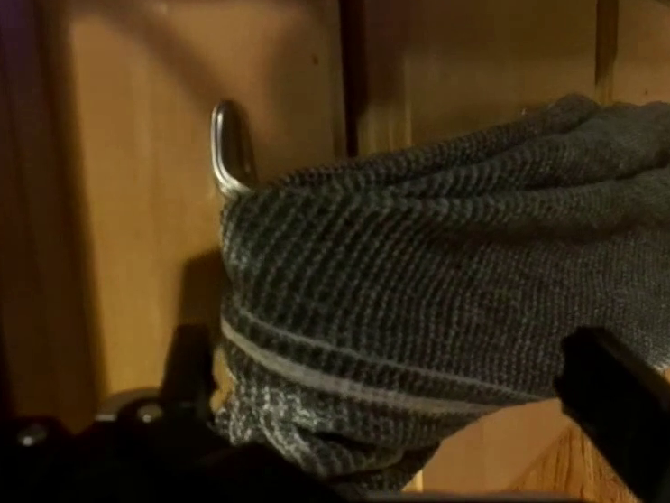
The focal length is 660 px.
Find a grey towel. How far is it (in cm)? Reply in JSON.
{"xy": [426, 257], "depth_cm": 19.2}
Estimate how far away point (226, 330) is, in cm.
18.6
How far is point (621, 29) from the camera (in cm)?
47.7
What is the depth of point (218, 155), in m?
0.188
